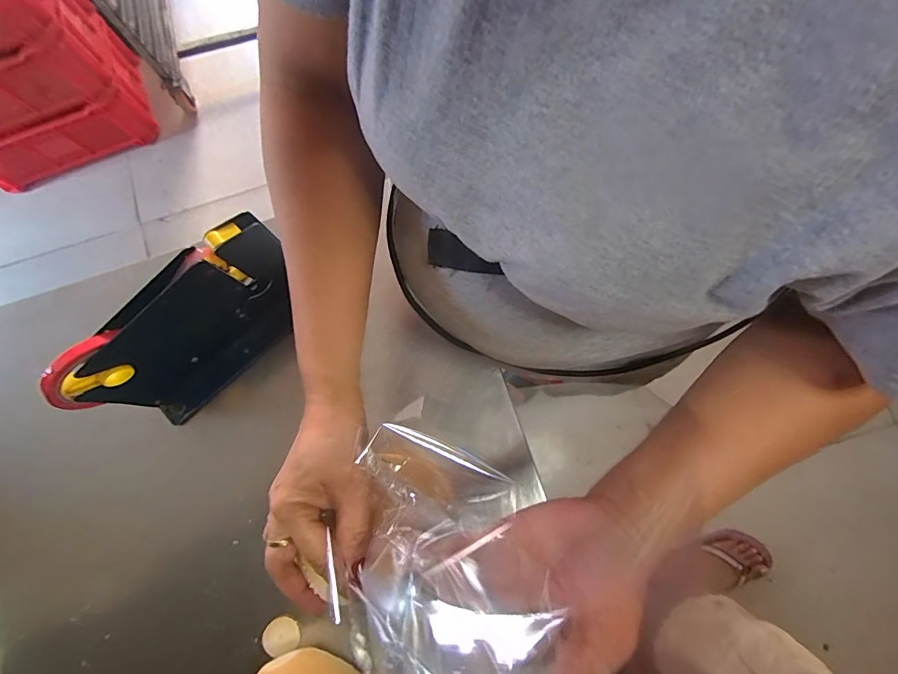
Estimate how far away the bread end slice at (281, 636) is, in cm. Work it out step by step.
Opposite edges: (280, 616), (280, 656)
True size ≈ 3.9 cm
Size in the image = 656 − 616 = 40 px
Focal length ≈ 440 px
Depth = focal length × true size / size in the image = 440 × 3.9 / 40 = 42.9 cm
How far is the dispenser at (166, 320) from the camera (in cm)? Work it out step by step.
Opposite edges: (59, 409), (269, 229)
True size ≈ 26.2 cm
Size in the image = √((269 − 59)² + (409 − 229)²) = 277 px
Depth = focal length × true size / size in the image = 440 × 26.2 / 277 = 41.6 cm
